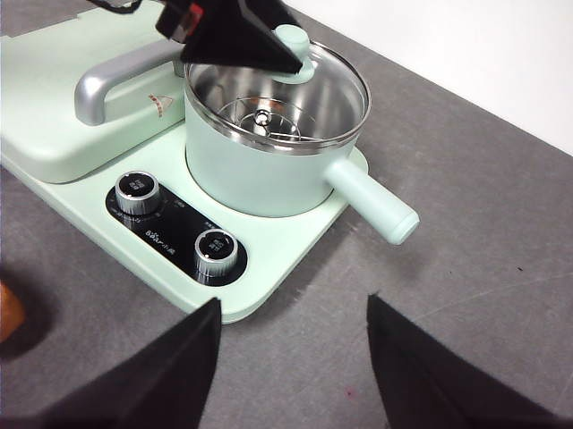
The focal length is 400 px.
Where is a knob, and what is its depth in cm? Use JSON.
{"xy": [138, 194], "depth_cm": 32.5}
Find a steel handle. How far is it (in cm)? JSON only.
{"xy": [106, 75], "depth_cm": 32.7}
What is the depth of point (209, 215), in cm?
35.3
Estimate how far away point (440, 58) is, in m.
0.675
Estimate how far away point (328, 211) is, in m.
0.387
